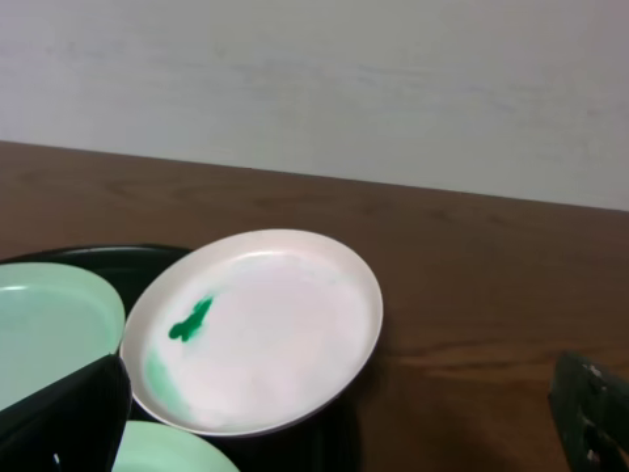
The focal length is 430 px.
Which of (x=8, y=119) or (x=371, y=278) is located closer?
(x=371, y=278)

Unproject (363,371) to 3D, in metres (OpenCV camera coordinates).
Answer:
(0.037, 0.101, 0.316)

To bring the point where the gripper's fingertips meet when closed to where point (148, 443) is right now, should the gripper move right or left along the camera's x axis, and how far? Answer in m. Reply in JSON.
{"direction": "left", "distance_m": 0.094}

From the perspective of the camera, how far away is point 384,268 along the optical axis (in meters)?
0.429

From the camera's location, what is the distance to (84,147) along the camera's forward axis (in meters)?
0.642

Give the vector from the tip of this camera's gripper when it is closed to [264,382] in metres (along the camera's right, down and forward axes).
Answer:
(-0.038, 0.065, 0.195)

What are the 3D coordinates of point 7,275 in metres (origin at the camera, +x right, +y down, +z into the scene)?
(-0.248, 0.032, 0.351)

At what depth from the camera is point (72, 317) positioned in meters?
0.340

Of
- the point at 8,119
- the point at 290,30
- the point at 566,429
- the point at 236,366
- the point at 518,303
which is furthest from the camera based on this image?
the point at 8,119

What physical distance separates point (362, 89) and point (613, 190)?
13.99 inches

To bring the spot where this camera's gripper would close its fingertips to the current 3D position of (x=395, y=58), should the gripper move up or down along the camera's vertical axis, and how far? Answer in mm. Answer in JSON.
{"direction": "up", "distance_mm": 247}

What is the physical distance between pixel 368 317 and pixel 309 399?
0.068 m

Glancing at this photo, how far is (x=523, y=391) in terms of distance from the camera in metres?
0.304

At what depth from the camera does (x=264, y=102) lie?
55.9 centimetres

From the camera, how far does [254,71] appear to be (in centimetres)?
54.0

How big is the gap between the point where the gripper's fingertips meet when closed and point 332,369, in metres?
0.194

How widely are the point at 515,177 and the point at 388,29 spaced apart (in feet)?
0.825

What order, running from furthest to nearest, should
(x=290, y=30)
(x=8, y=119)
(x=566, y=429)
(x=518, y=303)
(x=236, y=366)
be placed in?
(x=8, y=119), (x=290, y=30), (x=518, y=303), (x=236, y=366), (x=566, y=429)

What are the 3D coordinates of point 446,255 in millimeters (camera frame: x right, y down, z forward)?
(143, 20, 455)

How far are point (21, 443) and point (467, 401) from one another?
0.288m

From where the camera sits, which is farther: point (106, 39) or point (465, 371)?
point (106, 39)

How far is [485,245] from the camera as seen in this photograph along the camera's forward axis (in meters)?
0.474

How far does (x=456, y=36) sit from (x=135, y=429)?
1.609 feet

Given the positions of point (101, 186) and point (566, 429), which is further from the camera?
point (101, 186)

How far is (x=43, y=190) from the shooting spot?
0.548 metres

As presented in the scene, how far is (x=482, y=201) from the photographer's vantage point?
571mm

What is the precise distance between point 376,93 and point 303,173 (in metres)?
0.150
